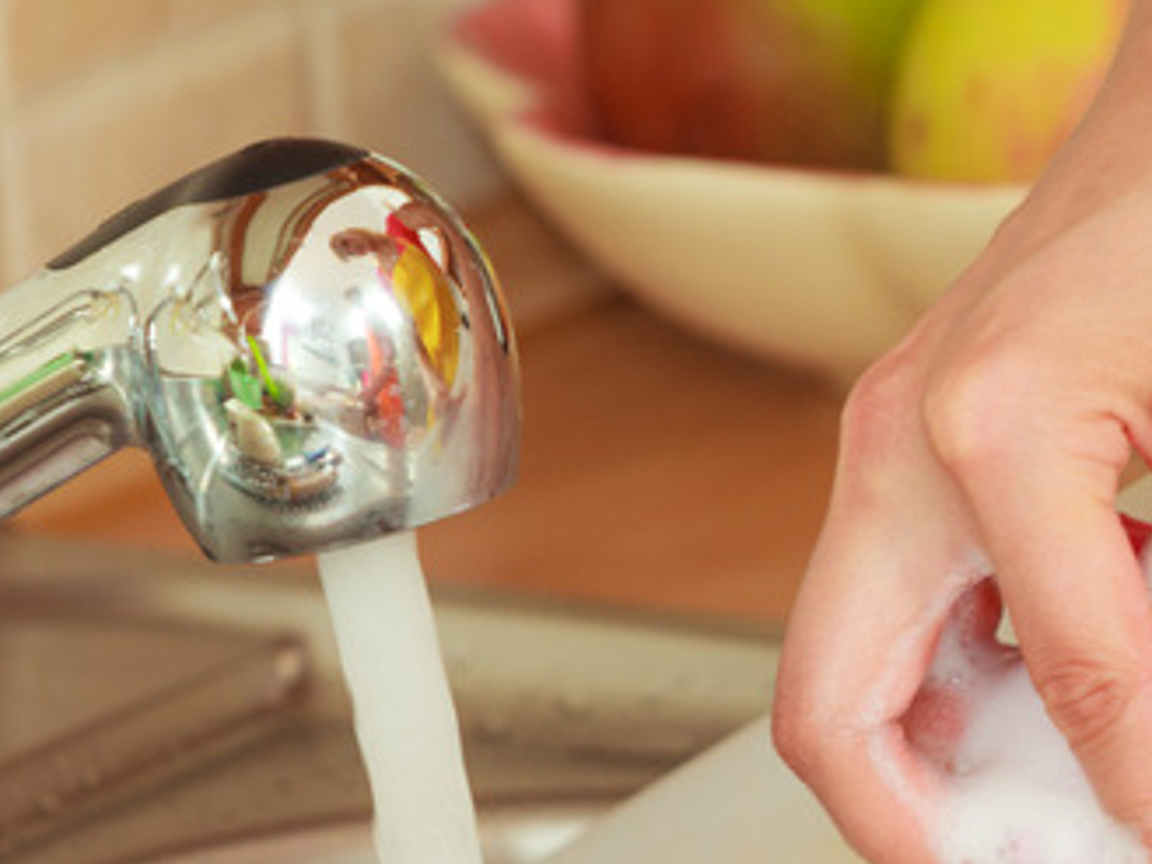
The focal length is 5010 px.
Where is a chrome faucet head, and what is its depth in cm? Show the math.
Pixel: (306, 351)
Endpoints: (134, 204), (488, 498)
Apparent size = √((488 - 134)² + (498 - 204)²) = 460 px
True size ≈ 6.4 cm
Distance from the camera = focal length · true size / apparent size = 5010 · 6.4 / 460 = 69.7 cm
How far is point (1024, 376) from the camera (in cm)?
78.5
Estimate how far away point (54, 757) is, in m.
1.034
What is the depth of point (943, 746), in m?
0.841
